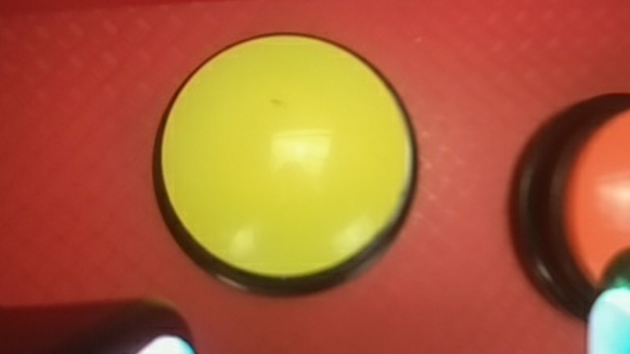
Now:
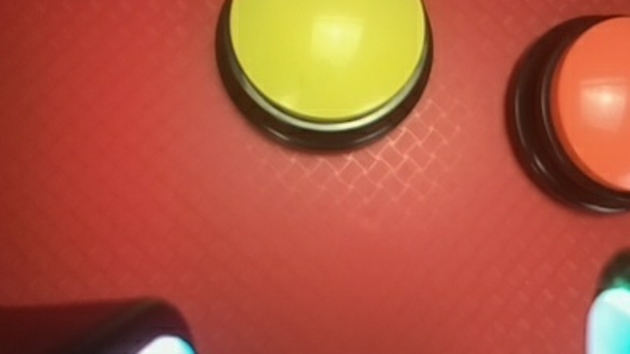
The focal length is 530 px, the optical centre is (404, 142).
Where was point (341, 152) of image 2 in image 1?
[314, 293]
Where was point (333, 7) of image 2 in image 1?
[288, 135]
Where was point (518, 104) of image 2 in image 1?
[525, 212]
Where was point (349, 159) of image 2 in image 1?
[324, 296]
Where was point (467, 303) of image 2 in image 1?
out of view
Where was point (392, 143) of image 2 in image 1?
[375, 271]
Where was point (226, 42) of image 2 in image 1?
[160, 183]
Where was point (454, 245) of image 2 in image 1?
out of view
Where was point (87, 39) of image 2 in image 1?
[1, 175]
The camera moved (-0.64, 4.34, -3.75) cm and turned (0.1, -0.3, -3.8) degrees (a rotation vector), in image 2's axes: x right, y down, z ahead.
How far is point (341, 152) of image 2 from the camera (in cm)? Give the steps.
Same point in image 1: (314, 293)
Lens distortion: small
Corrected for the turn = (314, 293) rotated by (-0.1, 0.3, 3.8) degrees = (307, 288)
Parallax in y = 288 - 152 = 136 px
Pixels from centre = 288 - 142 = 146 px
Depth = (focal length * move down - pixels from centre * move ahead) / parallax = (530 * 4.34 - 146 * (-3.75)) / 136 = (2300.2 - (-547.5)) / 136 = 2847.7 / 136 = 20.9 cm
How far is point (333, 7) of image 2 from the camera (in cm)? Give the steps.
Same point in image 1: (288, 135)
Lens distortion: small
Corrected for the turn = (288, 135) rotated by (-0.1, 0.3, 3.8) degrees = (292, 128)
Parallax in y = 128 - 7 = 121 px
Pixels from centre = 128 - 142 = -14 px
Depth = (focal length * move down - pixels from centre * move ahead) / parallax = (530 * 4.34 - (-14) * (-3.75)) / 121 = (2300.2 - 52.5) / 121 = 2247.7 / 121 = 18.6 cm
